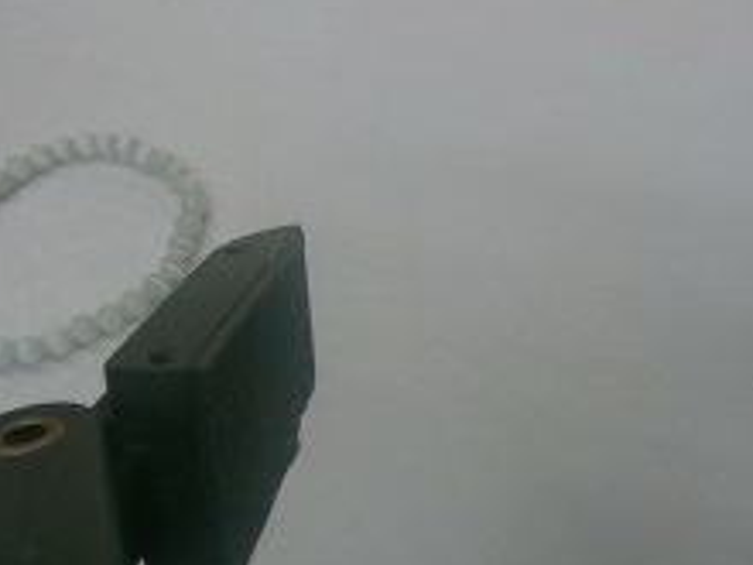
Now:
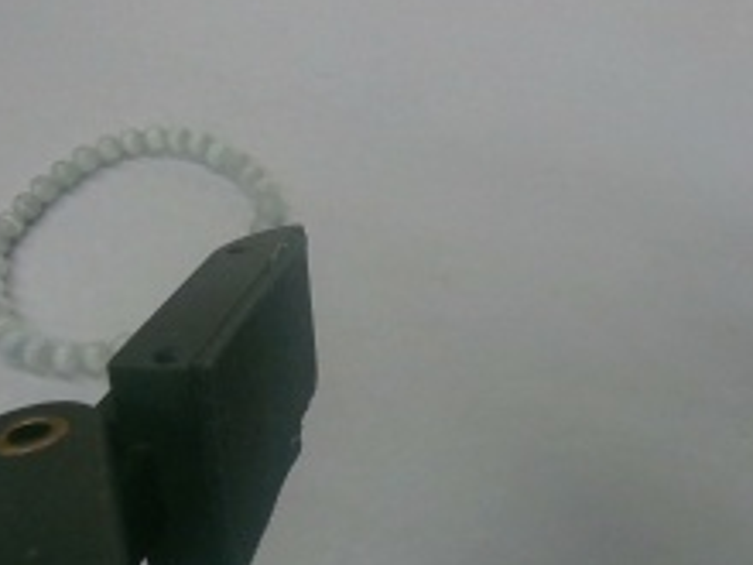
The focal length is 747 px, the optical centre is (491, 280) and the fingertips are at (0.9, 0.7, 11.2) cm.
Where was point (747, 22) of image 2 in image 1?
[671, 16]
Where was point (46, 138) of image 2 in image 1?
out of view
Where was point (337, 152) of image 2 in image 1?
[262, 149]
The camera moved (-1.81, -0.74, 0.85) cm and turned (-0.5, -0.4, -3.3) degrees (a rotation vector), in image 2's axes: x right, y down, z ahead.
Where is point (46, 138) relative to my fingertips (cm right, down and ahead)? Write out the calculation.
Match in image 1: out of view, so can't triangulate
Depth: about 18.4 cm
Right of the camera = (x - centre x) * depth / focal length = (46 - 491) * 18.4 / 747 = -11.0 cm
Down from the camera = (y - centre y) * depth / focal length = (138 - 280) * 18.4 / 747 = -3.5 cm
Offset = (right, down, depth) - fingertips = (-11.0, -3.5, 18.4) - (0.9, 0.7, 11.2) = (-11.9, -4.2, 7.2) cm
Between the fingers? no
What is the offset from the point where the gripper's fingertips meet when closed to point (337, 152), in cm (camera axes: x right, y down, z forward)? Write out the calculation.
Match in image 1: (262, 149)
Lens distortion: small
With the camera's turn undone = (262, 149) rotated by (0.5, 0.4, 3.3) degrees = (275, 130)
Disparity in x = 275 - 337 = -62 px
Pixels from centre = 275 - 491 = -216 px
Depth = (focal length * move right - pixels from centre * move ahead) / disparity = (747 * (-1.81) - (-216) * 0.85) / (-62) = (-1352.07 - (-183.6)) / (-62) = -1168.47 / (-62) = 18.8 cm
Right of the camera = (x - centre x) * depth / focal length = (337 - 491) * 18.8 / 747 = -3.9 cm
Down from the camera = (y - centre y) * depth / focal length = (152 - 280) * 18.8 / 747 = -3.2 cm
Offset = (right, down, depth) - fingertips = (-3.9, -3.2, 18.8) - (0.9, 0.7, 11.2) = (-4.8, -3.9, 7.6) cm
Between the fingers? no
